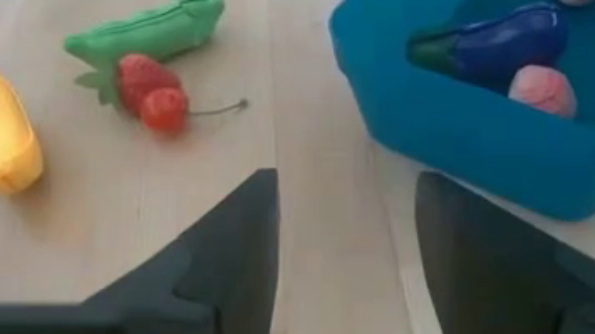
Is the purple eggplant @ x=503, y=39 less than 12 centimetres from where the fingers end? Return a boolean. false
